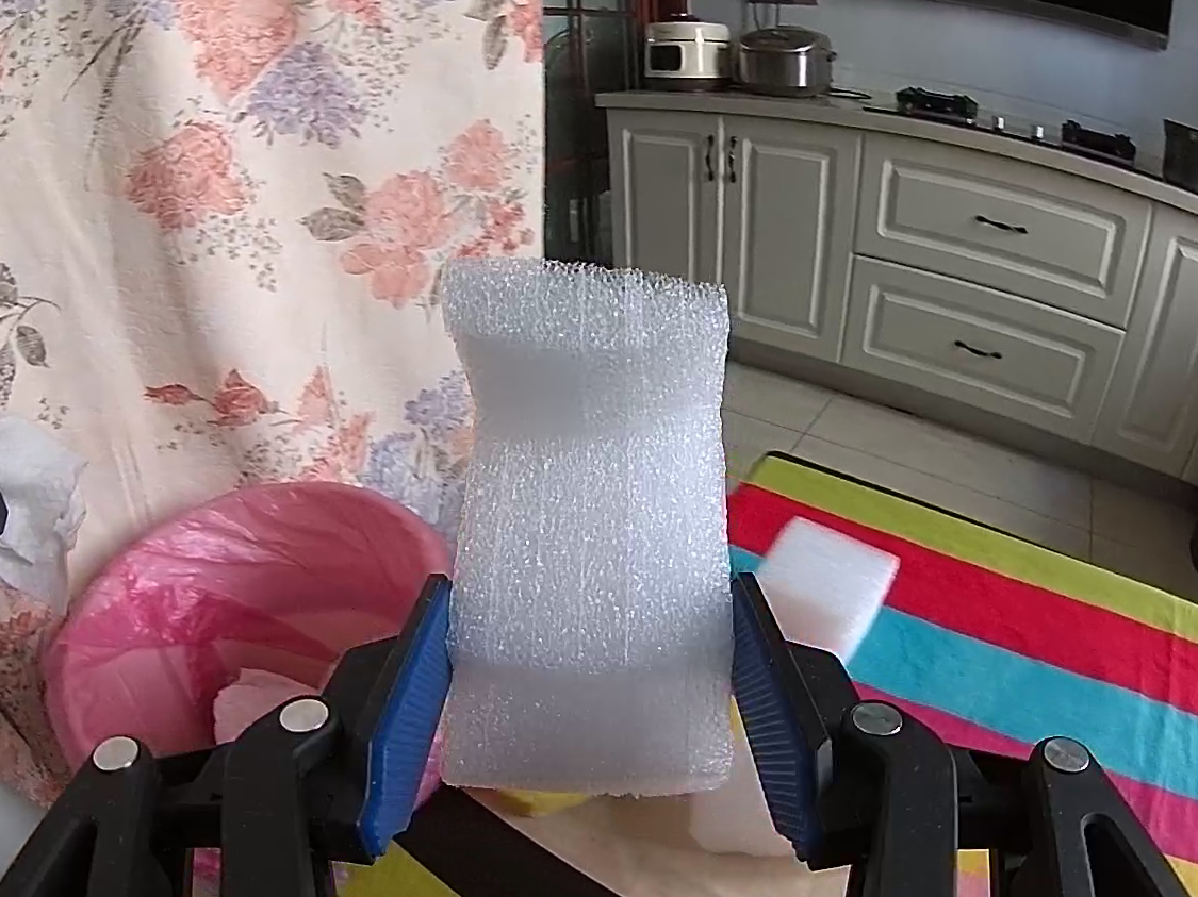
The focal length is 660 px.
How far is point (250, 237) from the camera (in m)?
0.377
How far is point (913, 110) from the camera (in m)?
1.394
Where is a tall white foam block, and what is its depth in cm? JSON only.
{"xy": [591, 538], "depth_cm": 11.4}
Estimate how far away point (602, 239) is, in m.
2.240
